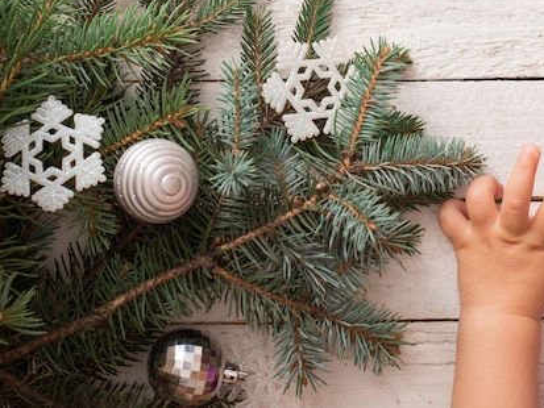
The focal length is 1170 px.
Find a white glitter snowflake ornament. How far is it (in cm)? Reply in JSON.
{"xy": [298, 80], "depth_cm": 72.9}
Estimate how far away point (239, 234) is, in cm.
70.6
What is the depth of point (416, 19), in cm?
77.8
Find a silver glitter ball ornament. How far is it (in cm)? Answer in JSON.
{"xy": [156, 180], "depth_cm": 64.2}
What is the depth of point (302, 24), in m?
0.754
